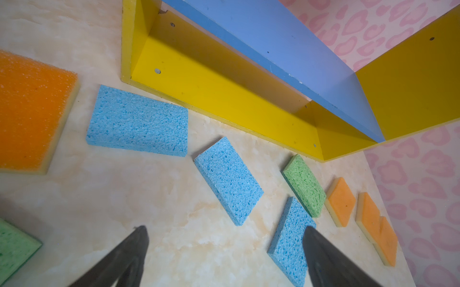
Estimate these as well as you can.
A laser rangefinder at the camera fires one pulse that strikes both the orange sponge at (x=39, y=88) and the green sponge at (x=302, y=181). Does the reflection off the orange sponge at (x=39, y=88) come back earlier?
yes

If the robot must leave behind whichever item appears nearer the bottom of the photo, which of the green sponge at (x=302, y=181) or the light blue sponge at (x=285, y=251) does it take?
the green sponge

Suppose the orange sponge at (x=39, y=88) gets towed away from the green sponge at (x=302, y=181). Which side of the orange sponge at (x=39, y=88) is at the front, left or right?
left

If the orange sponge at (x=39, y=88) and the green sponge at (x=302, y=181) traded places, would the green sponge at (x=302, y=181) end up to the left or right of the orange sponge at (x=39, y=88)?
left

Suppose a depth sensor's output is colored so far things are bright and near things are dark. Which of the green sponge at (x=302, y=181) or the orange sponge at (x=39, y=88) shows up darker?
the orange sponge

